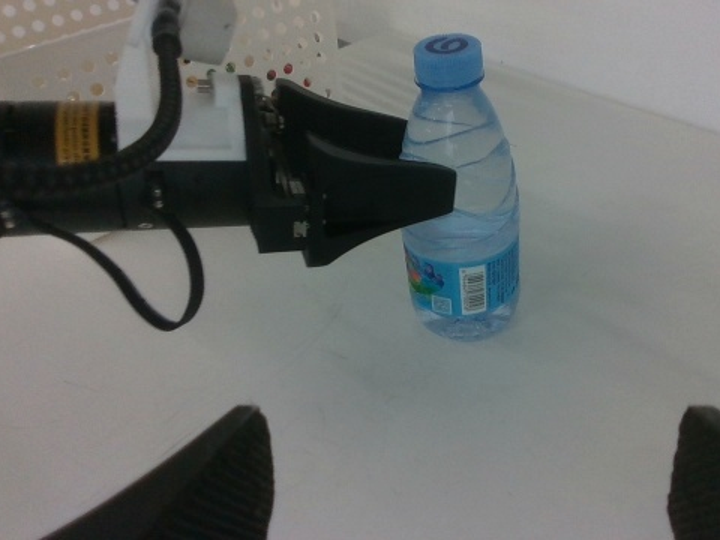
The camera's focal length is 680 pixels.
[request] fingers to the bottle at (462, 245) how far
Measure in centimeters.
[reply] 22.1 centimeters.
